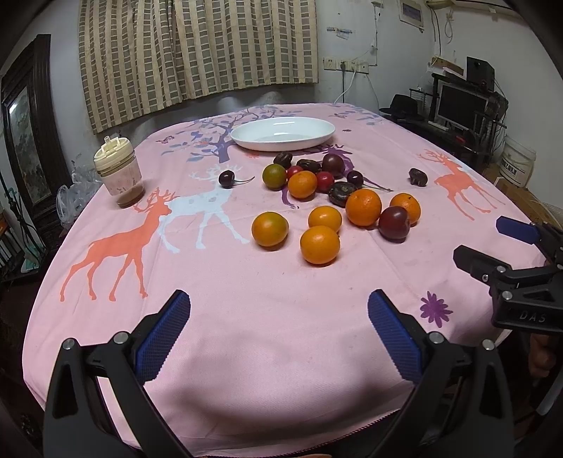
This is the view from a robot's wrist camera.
**How far is point (140, 283) from where the picture was taken in cm? Round it.**
Relative to the camera, point (140, 283) sits at a depth of 20 cm.

**How far is point (285, 249) from where the picture was taken in cm? Round it.**
Relative to the camera, point (285, 249) sits at a depth of 23 cm.

**How far is point (357, 77) from where the picture was taken in cm? Round it.**
Relative to the camera, point (357, 77) sits at a depth of 111 cm.

**How far is point (191, 408) from where the picture was taken in cm? Round it.**
Relative to the camera, point (191, 408) sits at a depth of 11 cm.

**How far is point (216, 62) from where the picture was taken in cm? Round it.**
Relative to the camera, point (216, 62) sits at a depth of 89 cm.

**How far is point (449, 231) from where the picture was taken in cm? Round it.**
Relative to the camera, point (449, 231) sits at a depth of 22 cm.

**In this picture, how far from the camera is point (206, 53) in cm? Round it.**
The camera is separated from point (206, 53) by 79 cm.

